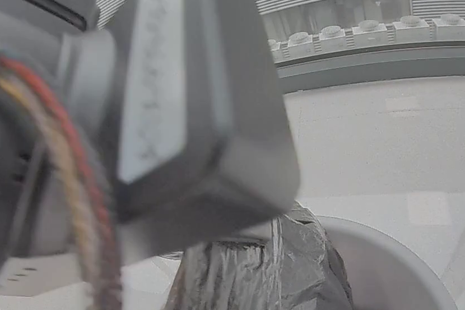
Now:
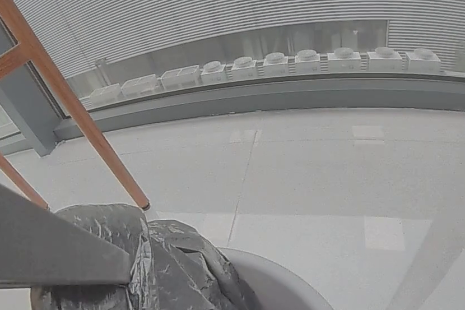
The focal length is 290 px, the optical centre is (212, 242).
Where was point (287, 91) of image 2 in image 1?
[315, 70]
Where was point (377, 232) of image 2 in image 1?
[423, 207]
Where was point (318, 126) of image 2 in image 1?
[351, 103]
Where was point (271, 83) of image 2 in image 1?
[298, 63]
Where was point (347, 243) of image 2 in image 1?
[394, 219]
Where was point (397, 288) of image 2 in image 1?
[447, 262]
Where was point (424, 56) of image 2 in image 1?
[452, 22]
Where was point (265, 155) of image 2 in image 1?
[301, 136]
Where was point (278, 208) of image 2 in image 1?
[321, 189]
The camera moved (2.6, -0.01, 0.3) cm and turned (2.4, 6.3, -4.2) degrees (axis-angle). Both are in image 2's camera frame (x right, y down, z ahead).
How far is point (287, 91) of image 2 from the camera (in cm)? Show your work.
In image 1: (315, 70)
Lens distortion: too large to triangulate
Depth by eye ~ 70.2 cm
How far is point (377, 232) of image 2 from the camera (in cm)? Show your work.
In image 1: (423, 207)
Lens distortion: too large to triangulate
Depth by eye ~ 45.0 cm
